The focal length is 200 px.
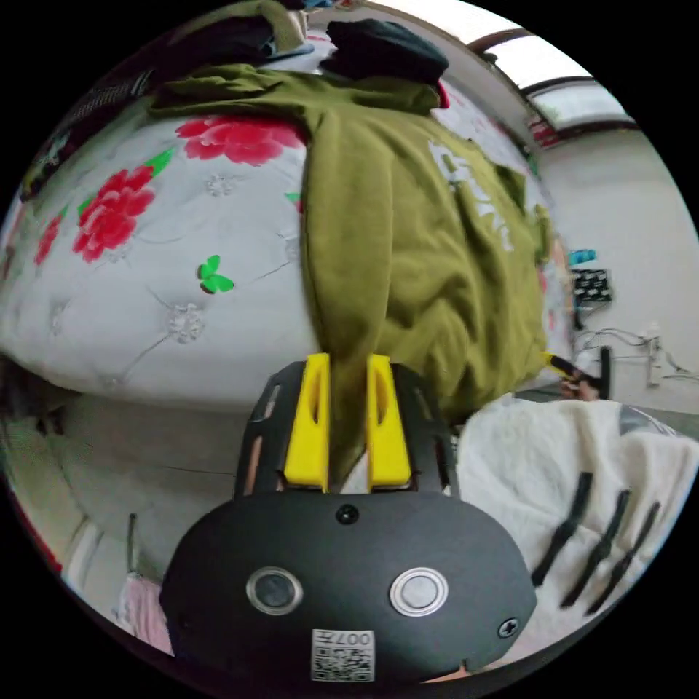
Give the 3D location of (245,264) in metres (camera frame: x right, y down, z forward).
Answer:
(-0.093, -0.079, 0.154)

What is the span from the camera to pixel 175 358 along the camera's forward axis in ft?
0.442

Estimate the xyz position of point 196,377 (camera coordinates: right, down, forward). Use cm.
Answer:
(-13.1, 1.9, 14.4)

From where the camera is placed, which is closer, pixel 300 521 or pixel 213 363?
pixel 300 521

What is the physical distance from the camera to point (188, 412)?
146 mm

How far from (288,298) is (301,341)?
40mm

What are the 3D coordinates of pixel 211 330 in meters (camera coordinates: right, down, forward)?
(-0.115, -0.020, 0.145)

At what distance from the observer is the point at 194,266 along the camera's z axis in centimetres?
13.6

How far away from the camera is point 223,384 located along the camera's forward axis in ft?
0.500

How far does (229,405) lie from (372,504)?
155 millimetres

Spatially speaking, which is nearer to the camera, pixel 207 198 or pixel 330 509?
pixel 330 509

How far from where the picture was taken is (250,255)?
156 millimetres

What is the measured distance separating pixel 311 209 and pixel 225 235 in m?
0.083

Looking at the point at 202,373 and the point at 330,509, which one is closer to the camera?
the point at 330,509

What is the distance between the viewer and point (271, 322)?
0.543ft

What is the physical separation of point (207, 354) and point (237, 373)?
30 mm

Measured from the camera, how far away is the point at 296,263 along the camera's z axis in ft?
0.567

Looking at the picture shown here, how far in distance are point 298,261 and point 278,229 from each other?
40 millimetres

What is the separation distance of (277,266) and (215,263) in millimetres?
56

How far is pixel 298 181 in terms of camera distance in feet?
0.553

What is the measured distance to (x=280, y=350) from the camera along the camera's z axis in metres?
0.169
